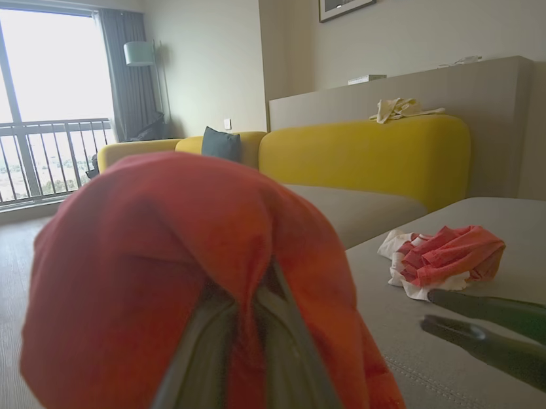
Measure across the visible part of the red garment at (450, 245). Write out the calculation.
Actual span ≈ 7.7 cm
Edge pixels: (449, 229), (454, 275)
Span in the image = √((454 − 449)² + (275 − 229)²) = 46 px
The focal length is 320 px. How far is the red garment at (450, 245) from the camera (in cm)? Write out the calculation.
Distance from the camera = focal length × actual span / span in the image = 320 × 7.7 / 46 = 53.6 cm
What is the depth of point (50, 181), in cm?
308.7
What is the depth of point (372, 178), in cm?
135.7
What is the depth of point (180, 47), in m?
2.785
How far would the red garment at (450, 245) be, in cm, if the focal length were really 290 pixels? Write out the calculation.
Distance from the camera = focal length × actual span / span in the image = 290 × 7.7 / 46 = 48.5 cm
